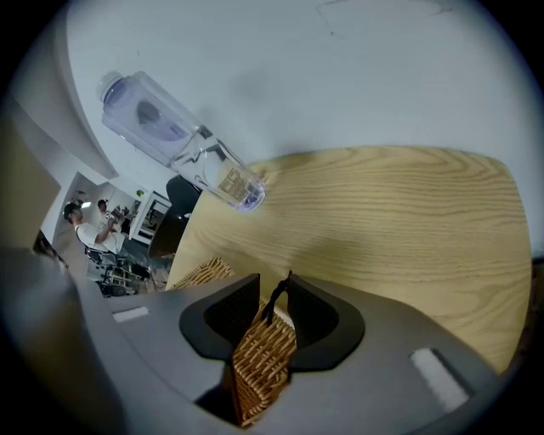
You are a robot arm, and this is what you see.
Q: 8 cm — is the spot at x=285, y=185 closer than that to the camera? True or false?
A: false
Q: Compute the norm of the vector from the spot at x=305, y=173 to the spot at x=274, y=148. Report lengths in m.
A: Just about 0.071 m.
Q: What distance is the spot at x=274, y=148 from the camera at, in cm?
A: 19.0 cm, roughly.
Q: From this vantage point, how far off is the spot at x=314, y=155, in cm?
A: Roughly 16.6 cm.
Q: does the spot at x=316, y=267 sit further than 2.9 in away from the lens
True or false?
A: true
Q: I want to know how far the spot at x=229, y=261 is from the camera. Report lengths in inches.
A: The camera is 6.7 in from the spot at x=229, y=261.
